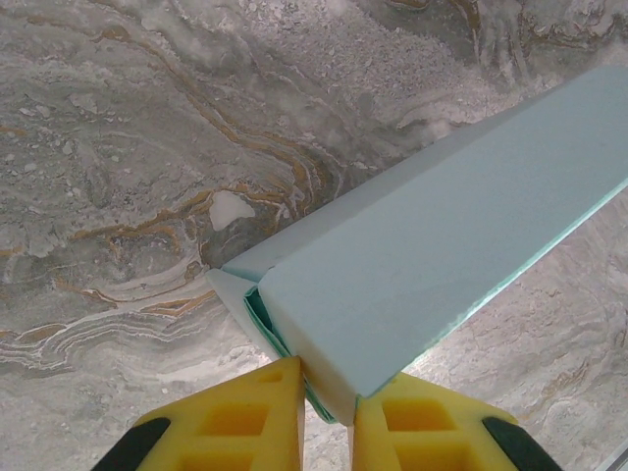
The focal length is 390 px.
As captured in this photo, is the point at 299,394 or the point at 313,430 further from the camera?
the point at 313,430

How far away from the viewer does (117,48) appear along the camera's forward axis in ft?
0.553

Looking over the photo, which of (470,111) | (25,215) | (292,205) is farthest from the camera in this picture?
(470,111)

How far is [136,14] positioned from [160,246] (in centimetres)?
10.5

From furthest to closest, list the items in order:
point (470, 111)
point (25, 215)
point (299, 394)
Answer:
1. point (470, 111)
2. point (25, 215)
3. point (299, 394)

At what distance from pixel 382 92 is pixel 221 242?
0.408 feet

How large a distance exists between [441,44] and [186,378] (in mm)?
238

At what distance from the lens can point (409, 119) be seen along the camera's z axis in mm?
228

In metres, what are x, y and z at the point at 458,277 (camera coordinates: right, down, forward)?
(0.031, 0.009, 0.084)

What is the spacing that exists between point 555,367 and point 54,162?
334 millimetres

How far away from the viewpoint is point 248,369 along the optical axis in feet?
0.632

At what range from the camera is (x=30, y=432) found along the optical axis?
158 mm

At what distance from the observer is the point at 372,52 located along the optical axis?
218mm

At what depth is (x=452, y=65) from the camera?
240mm

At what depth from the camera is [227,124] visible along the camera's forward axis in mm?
187

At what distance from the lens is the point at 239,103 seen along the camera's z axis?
190 mm

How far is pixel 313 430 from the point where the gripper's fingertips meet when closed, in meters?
0.133

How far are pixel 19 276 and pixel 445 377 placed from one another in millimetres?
231

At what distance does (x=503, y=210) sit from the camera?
0.095 m

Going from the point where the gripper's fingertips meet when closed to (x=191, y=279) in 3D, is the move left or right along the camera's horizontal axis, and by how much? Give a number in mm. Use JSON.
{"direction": "left", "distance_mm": 61}

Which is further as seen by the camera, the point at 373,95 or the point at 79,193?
the point at 373,95

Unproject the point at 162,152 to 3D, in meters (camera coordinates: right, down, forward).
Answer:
(-0.072, -0.038, 0.176)

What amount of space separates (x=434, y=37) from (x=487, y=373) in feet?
0.713

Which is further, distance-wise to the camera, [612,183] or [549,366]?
[549,366]

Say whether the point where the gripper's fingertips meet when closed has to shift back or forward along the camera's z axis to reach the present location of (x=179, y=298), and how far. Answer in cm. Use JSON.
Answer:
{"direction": "forward", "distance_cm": 8.7}

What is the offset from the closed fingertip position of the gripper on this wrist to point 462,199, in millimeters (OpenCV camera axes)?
(36, -44, 7)

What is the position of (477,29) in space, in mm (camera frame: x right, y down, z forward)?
(103, -134, 247)
